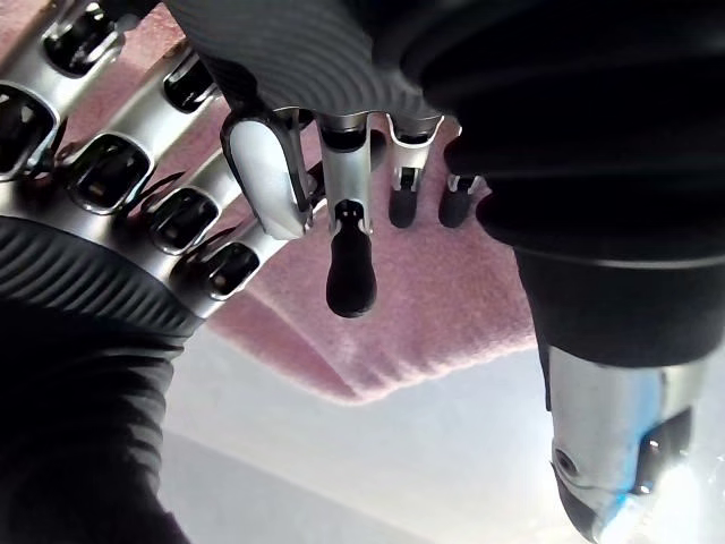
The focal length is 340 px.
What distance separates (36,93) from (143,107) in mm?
20

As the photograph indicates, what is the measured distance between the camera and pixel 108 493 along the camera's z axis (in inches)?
3.46

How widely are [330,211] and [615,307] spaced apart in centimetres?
9.4

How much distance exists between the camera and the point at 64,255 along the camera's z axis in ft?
0.247

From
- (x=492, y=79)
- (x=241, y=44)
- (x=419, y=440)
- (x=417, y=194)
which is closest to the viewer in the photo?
(x=492, y=79)

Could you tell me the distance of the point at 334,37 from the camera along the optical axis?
0.236ft

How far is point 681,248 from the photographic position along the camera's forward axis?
0.055 meters

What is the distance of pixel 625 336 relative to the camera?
0.247ft

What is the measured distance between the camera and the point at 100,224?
80 mm

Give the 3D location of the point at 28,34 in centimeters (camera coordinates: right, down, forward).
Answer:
(-7.3, -5.2, 7.0)

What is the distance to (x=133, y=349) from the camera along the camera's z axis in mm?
87

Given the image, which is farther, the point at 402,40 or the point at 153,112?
the point at 153,112

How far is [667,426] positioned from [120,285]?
5.45 inches

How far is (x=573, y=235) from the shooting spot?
61mm

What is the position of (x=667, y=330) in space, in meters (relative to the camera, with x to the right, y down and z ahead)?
(0.060, 0.010, 0.070)

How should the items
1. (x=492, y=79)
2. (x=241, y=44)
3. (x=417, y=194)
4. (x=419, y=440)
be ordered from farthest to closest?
(x=419, y=440) → (x=417, y=194) → (x=241, y=44) → (x=492, y=79)

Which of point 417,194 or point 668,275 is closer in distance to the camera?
point 668,275

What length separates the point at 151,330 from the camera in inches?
3.55

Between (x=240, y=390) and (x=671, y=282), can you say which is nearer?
(x=671, y=282)

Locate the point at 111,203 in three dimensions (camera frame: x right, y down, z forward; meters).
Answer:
(-0.063, -0.019, 0.081)

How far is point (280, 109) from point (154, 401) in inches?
3.26

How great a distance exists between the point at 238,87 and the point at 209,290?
0.179 ft

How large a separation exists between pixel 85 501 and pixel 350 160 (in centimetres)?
12.3
